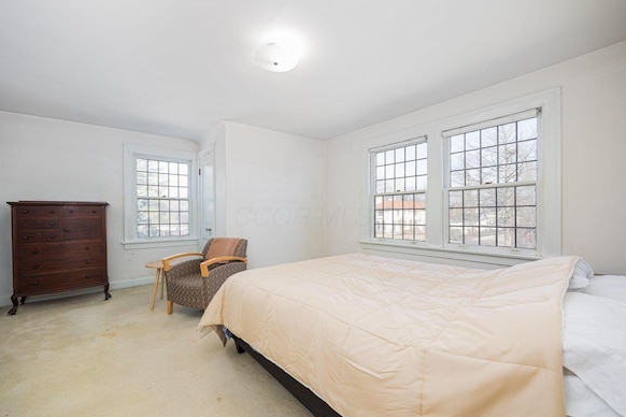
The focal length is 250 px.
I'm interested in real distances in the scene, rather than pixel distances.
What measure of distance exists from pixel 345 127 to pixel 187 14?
2.76 meters

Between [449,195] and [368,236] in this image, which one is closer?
[449,195]

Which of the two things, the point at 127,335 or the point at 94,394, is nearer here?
the point at 94,394

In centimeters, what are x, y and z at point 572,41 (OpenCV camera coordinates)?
(205, -132, 214)

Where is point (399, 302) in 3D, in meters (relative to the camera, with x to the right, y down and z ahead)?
(0.49, 0.54, 1.45)

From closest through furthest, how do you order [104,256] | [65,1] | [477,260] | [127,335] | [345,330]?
[345,330], [65,1], [127,335], [477,260], [104,256]

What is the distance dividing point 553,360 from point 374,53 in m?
2.28

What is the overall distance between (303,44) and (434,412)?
238 cm

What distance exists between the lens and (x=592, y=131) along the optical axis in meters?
2.30

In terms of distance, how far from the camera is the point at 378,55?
2.24 m

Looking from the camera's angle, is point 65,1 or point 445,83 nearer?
point 65,1

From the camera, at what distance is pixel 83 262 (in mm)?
3312

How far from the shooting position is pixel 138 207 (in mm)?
4166

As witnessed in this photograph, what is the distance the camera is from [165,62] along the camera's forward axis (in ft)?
7.33

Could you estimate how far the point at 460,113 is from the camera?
3.06 m

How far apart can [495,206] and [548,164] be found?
59cm

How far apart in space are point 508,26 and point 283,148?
3.07 m

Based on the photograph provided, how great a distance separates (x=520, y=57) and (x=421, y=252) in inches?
87.3

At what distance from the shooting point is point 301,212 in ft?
14.8

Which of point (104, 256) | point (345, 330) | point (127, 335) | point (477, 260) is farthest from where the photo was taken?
point (104, 256)

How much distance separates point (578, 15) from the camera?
73.6 inches

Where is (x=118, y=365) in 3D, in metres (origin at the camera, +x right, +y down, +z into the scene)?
(-1.58, 1.28, 1.94)

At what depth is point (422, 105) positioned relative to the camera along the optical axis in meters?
3.31
